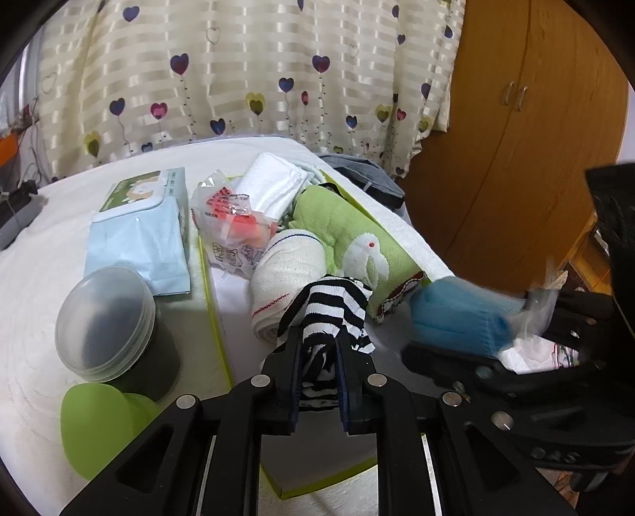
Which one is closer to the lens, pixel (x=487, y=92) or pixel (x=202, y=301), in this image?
Pixel (x=202, y=301) is closer.
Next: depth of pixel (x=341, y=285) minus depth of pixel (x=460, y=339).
1.0 inches, approximately.
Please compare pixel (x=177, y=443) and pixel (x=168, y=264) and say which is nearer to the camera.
Pixel (x=177, y=443) is nearer.
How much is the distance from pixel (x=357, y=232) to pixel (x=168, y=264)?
roughly 5.1 inches
